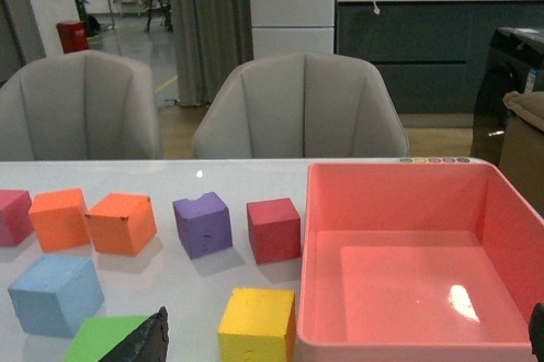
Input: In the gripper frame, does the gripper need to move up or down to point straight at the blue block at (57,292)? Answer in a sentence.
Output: You'd move down.
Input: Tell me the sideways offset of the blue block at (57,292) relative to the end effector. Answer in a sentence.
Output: That's 24.2 centimeters to the left.
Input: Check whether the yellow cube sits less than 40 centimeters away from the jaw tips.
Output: Yes.
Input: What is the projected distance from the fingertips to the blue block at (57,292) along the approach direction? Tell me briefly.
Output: Estimated 25.5 centimeters.
